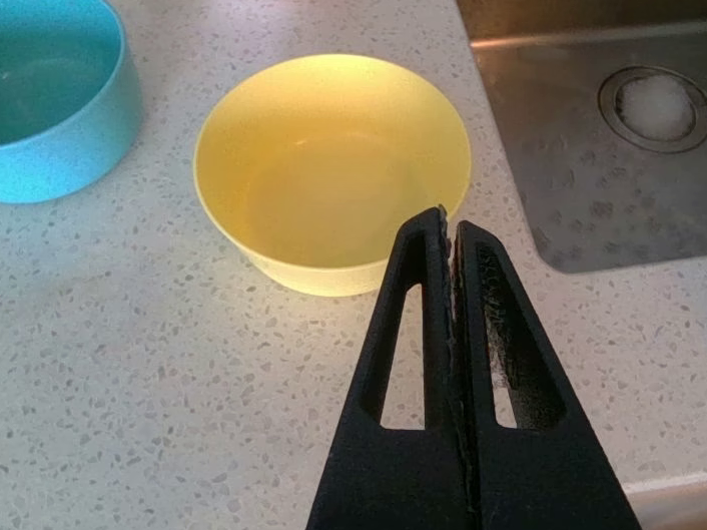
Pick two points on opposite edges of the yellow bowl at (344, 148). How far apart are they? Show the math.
True size ≈ 11.9 cm
Edge pixels: (241, 249), (419, 76)
Apparent size = sqrt((419 - 241)^2 + (249 - 76)^2) = 248 px
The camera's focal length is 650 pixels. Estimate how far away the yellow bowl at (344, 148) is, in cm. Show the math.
Depth = focal length * true size / apparent size = 650 * 11.9 / 248 = 31.2 cm
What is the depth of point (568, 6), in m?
0.675
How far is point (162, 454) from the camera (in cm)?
26.4
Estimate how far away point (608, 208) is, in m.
0.569
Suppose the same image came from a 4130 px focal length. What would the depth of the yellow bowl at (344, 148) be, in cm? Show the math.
Depth = focal length * true size / apparent size = 4130 * 11.9 / 248 = 198.2 cm
